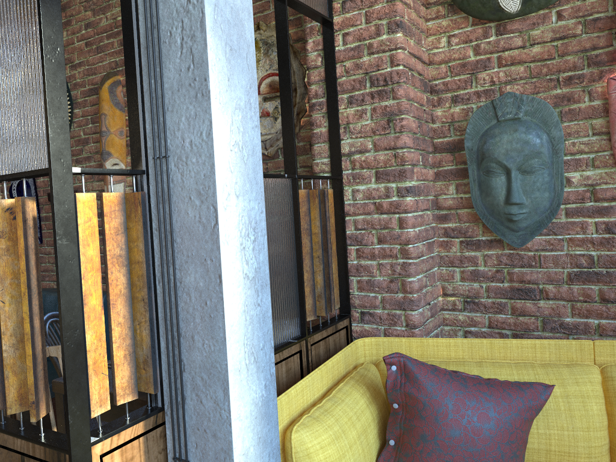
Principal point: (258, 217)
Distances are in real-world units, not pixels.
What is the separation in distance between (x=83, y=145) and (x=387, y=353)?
2626 mm

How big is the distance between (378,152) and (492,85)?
587 millimetres

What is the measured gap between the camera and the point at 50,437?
3.89 feet

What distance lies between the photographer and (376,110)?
7.13 feet

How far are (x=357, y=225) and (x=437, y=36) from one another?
94 cm

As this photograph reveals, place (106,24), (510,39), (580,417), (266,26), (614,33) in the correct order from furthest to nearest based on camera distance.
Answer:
(106,24)
(266,26)
(510,39)
(614,33)
(580,417)

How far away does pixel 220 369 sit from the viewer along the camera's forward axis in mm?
1212

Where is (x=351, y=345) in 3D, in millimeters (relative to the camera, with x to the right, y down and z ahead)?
(366, 499, 2061)

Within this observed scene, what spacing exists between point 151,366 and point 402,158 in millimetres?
1315

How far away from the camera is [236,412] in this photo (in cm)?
122

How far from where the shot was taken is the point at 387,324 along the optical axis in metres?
2.19

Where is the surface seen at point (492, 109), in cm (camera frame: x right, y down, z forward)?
(97, -45, 218)

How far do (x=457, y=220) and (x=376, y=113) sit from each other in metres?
0.63

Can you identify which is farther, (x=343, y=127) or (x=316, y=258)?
(x=343, y=127)

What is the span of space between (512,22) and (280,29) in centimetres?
102

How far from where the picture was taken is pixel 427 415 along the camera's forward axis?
164 centimetres

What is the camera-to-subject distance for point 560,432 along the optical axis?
68.5 inches

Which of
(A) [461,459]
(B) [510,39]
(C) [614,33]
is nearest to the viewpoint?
(A) [461,459]

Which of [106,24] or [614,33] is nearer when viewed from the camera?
[614,33]

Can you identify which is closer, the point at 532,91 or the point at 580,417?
the point at 580,417

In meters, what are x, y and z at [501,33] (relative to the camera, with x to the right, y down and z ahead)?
(1.02, -0.77, 2.23)

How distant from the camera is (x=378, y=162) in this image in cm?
218

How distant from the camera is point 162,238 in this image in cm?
129
